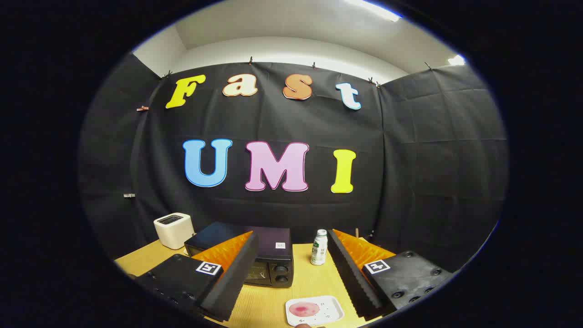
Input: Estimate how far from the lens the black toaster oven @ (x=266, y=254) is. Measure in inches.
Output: The depth is 13.1in.
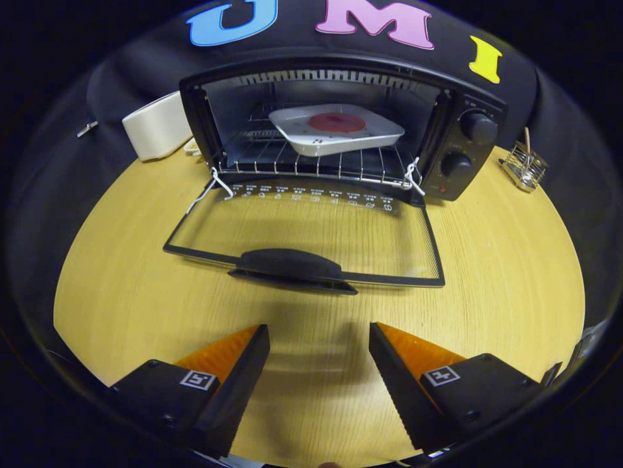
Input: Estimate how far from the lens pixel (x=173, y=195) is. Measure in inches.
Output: The depth is 10.1in.
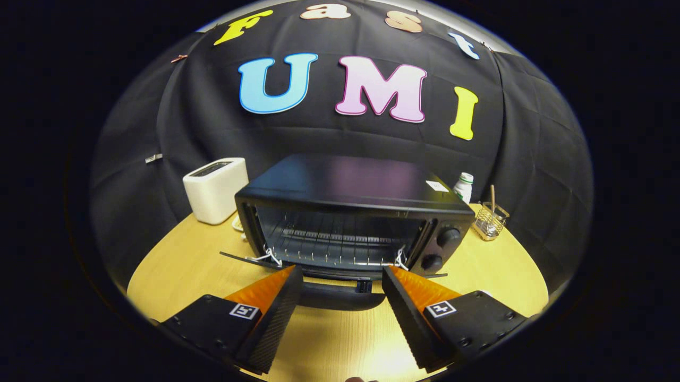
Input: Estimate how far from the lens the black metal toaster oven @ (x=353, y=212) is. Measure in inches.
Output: The depth is 7.9in.
